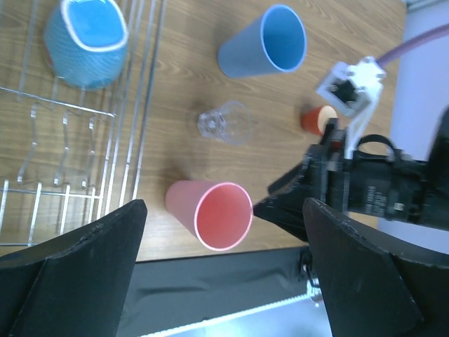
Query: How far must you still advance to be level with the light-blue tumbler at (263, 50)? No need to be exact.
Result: 27 cm.
